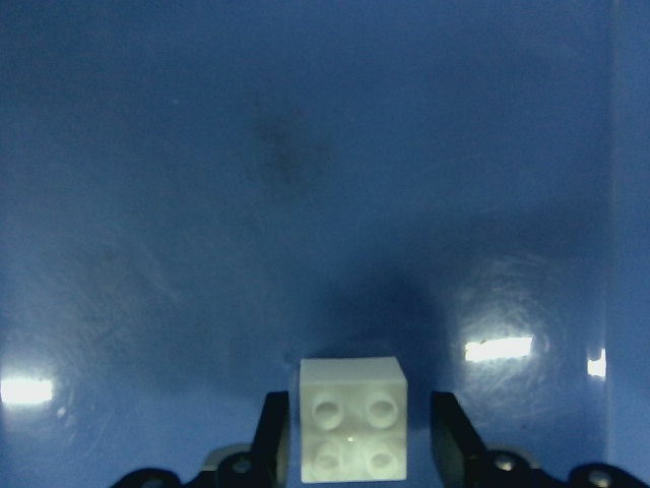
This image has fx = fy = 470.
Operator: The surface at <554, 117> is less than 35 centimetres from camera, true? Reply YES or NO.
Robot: YES
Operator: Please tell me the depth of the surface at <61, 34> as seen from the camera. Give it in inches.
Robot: ~5.7 inches
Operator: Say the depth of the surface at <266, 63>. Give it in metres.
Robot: ~0.146 metres
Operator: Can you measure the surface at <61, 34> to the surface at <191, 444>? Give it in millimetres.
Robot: ~139 millimetres
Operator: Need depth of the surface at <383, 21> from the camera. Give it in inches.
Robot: ~5.7 inches
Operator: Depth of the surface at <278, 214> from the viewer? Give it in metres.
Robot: ~0.152 metres
